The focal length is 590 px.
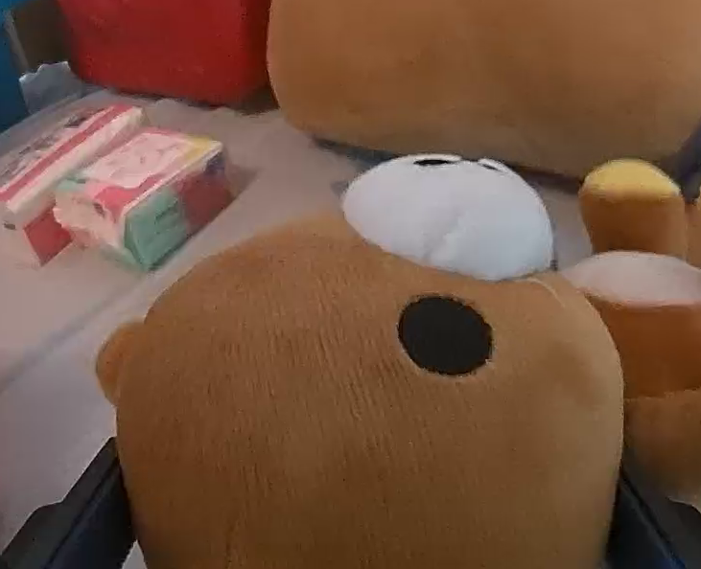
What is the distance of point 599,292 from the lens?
120 mm

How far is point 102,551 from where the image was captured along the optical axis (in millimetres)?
85

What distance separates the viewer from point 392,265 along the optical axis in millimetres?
91

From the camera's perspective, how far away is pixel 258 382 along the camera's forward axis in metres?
0.082

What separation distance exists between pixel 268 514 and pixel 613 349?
0.062 m

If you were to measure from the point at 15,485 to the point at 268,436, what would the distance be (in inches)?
7.45

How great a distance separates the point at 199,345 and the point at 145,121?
12.35 inches

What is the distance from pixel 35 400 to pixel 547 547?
23.7 centimetres

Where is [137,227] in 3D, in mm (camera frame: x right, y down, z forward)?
(-107, -28, 282)

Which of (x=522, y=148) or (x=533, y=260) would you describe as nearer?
(x=533, y=260)

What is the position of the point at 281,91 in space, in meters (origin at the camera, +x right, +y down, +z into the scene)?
(-0.043, -0.118, 0.347)

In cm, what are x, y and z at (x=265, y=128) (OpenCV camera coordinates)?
(-6.0, -10.8, 39.9)

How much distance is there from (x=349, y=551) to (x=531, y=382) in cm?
3.5

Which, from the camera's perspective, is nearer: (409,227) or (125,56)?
(409,227)

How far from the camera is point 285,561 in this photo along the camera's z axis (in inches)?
2.99

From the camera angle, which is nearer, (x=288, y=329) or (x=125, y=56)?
(x=288, y=329)

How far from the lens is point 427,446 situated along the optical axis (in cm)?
7.7

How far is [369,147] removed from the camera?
331 millimetres

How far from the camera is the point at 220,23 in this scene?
36.8 centimetres

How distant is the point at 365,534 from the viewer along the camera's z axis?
75mm

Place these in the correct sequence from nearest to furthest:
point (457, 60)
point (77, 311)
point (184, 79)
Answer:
1. point (457, 60)
2. point (77, 311)
3. point (184, 79)

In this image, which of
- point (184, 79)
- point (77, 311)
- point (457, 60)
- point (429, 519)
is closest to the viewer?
point (429, 519)
